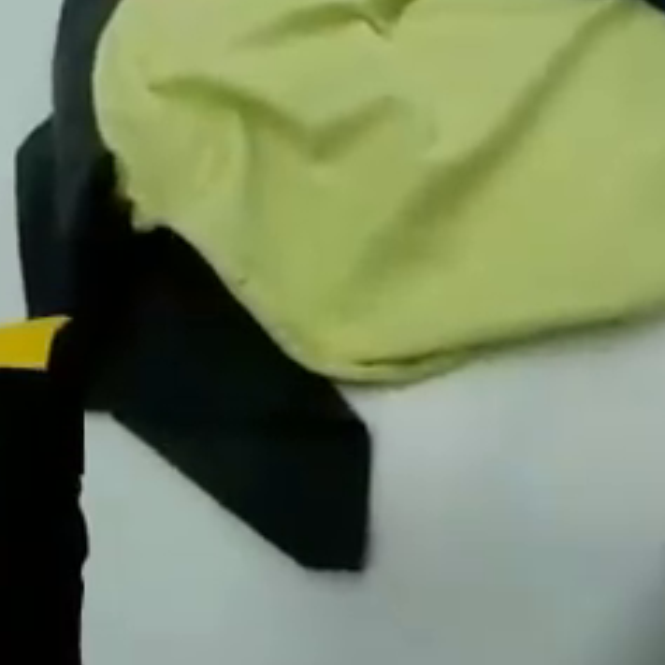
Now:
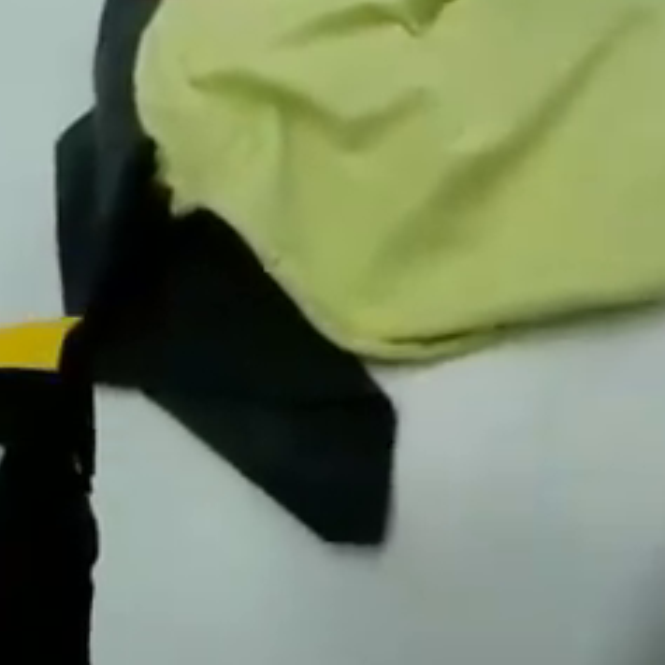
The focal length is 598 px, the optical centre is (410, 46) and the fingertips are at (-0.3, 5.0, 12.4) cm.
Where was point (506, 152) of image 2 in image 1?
[479, 161]
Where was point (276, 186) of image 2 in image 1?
[241, 200]
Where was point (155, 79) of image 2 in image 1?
[114, 85]
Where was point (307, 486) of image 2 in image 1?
[282, 512]
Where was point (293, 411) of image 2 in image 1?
[264, 436]
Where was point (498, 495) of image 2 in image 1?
[479, 517]
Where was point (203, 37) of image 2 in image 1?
[162, 39]
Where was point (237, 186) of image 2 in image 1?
[200, 200]
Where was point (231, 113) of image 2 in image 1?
[193, 121]
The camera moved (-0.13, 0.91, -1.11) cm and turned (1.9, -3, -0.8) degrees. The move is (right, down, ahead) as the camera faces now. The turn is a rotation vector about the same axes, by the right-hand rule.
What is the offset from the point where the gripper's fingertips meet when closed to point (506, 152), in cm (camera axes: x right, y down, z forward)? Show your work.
Match in image 1: (479, 161)
Lens distortion: small
Without the rotation = (479, 161) rotated by (-1.9, 3, 0.8) degrees = (510, 184)
Parallax in y = 184 - 152 = 32 px
Pixels from centre = 184 - 46 = 138 px
Depth = (focal length * move down - pixels from centre * move ahead) / parallax = (598 * 0.91 - 138 * (-1.11)) / 32 = (544.18 - (-153.18)) / 32 = 697.36 / 32 = 21.8 cm
Right of the camera: about 3.6 cm
Down from the camera: about 4.0 cm
Offset = (right, down, depth) - fingertips = (3.6, 4.0, 21.8) - (-0.3, 5.0, 12.4) = (3.9, -1.0, 9.4) cm
Between the fingers? no
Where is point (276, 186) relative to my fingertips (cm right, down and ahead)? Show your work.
Match in image 1: (241, 200)
Lens distortion: small
Without the rotation = (241, 200) rotated by (-1.9, 3, 0.8) degrees = (271, 217)
Parallax in y = 217 - 186 = 31 px
Pixels from centre = 217 - 46 = 171 px
Depth = (focal length * move down - pixels from centre * move ahead) / parallax = (598 * 0.91 - 171 * (-1.11)) / 31 = (544.18 - (-189.81)) / 31 = 733.99 / 31 = 23.7 cm
Right of the camera: about -5.5 cm
Down from the camera: about 5.8 cm
Offset = (right, down, depth) - fingertips = (-5.5, 5.8, 23.7) - (-0.3, 5.0, 12.4) = (-5.2, 0.8, 11.3) cm
Between the fingers? no
